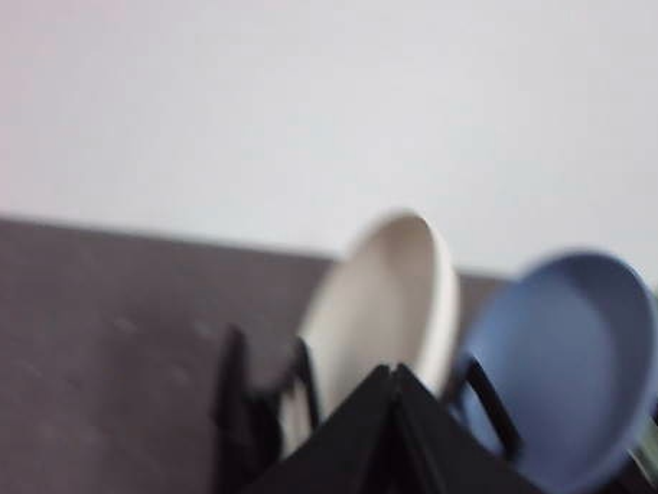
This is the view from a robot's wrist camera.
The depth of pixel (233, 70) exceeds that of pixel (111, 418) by 218 mm.
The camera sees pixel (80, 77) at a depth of 687 mm.
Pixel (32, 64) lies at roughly 677 mm from the camera.
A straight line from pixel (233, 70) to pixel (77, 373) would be 348 mm long.
